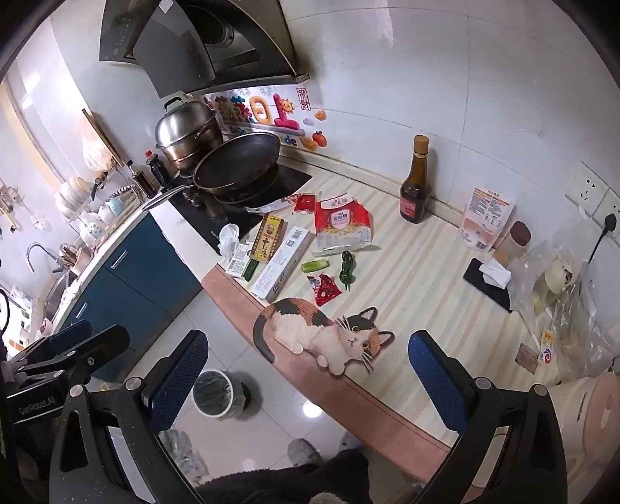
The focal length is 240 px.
What distance is there between the spot at pixel column 136, row 256 and the red-and-white sugar bag near column 343, row 229? Roughly is fine. Approx. 115 cm
What distance is there between the sauce bottle near column 414, row 186 and the bin near column 213, row 394? Roughly is fine. Approx. 130 cm
What distance is there between the yellow box near column 267, row 237 and the dark green pepper near column 346, row 268? Roughly is fine. Approx. 23 cm
What distance is there between the small red foil wrapper near column 324, row 291 and the flat white packet near column 238, row 260? Roughly is fine. Approx. 25 cm
What distance is there between the spot at pixel column 421, row 222 and the crumpled tissue near column 229, row 239? Roughly is fine. Approx. 54 cm
What distance is there between the spot at pixel column 354, row 191 and the spot at pixel column 235, row 342? Roughly is fine. Approx. 112 cm
From this vantage point, how far off is the sauce bottle near column 414, row 186? Roughly is fine. Approx. 52 cm
